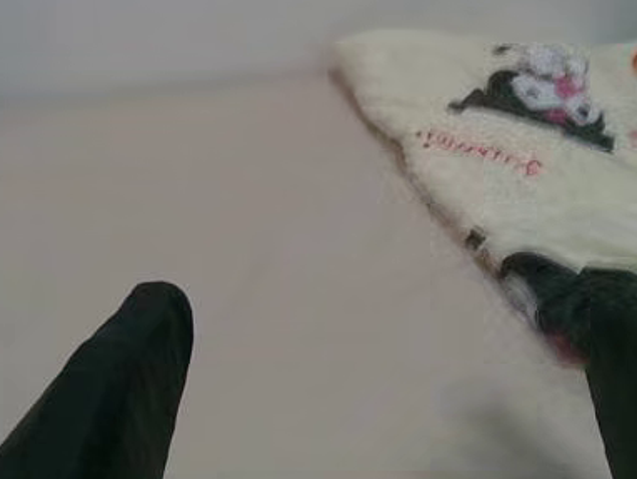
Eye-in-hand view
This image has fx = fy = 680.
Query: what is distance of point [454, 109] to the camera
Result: 816 millimeters
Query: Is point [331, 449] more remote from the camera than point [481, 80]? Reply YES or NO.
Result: NO
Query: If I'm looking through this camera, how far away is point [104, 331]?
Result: 89 millimeters
